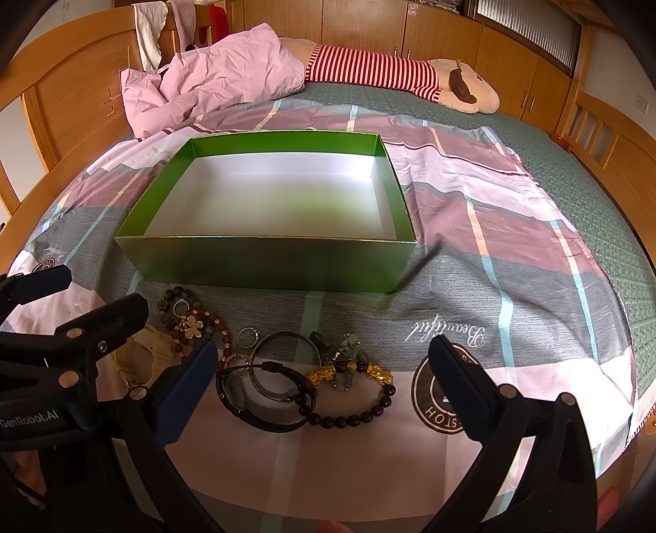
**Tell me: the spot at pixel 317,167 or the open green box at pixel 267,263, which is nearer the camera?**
The open green box at pixel 267,263

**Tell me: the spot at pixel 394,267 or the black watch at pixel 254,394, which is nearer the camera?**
The black watch at pixel 254,394

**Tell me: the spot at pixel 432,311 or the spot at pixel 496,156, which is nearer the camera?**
The spot at pixel 432,311

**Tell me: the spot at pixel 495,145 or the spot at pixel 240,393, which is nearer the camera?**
The spot at pixel 240,393

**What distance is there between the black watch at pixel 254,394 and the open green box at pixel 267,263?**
10.9 cm

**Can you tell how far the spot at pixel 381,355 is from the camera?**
20.5 cm

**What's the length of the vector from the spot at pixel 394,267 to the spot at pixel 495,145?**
57.6 cm

